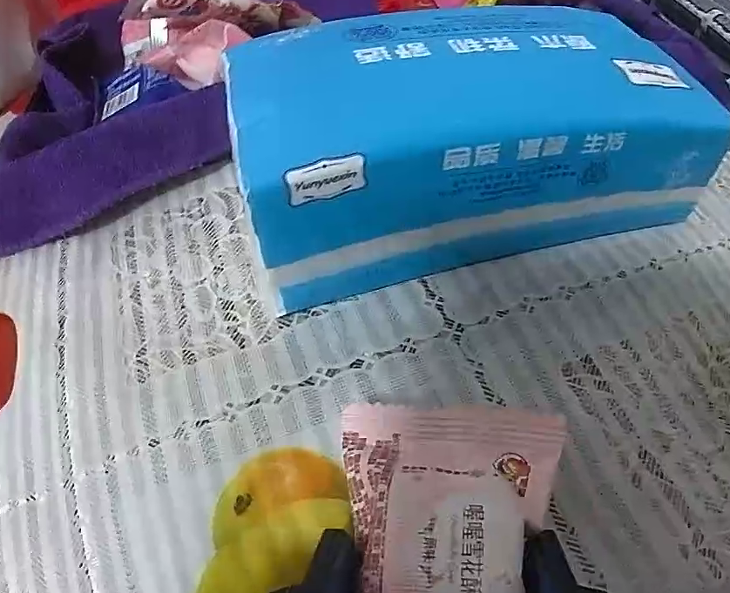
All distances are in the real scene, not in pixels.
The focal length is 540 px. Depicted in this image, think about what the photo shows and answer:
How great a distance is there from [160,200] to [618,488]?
0.194 metres

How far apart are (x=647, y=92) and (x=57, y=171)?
0.679 feet

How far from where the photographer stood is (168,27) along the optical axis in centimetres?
23.8

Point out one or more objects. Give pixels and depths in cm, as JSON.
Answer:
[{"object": "pink snack packet", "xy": [447, 571], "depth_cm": 9.6}, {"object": "purple cloth", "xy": [98, 171], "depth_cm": 18.7}, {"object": "blue tissue pack", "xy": [472, 151], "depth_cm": 13.1}, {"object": "fruit-print tablecloth", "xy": [10, 414], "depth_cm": 15.2}]

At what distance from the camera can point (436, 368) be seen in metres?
0.150

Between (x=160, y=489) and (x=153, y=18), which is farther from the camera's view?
(x=153, y=18)

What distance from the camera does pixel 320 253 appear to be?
145 mm

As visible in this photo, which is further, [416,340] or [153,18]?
[153,18]

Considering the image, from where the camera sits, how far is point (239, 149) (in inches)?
5.06

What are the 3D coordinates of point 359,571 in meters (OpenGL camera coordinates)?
(-0.002, -0.057, -0.101)

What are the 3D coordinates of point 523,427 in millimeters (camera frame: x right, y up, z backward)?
(36, -29, -114)

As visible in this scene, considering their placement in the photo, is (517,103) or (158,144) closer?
(517,103)

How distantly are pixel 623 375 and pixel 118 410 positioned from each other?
0.500ft

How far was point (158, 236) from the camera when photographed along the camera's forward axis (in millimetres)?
193

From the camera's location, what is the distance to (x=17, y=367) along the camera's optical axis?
0.164 meters

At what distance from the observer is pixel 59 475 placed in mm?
137

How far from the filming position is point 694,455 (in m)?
0.125

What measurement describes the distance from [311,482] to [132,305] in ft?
0.304
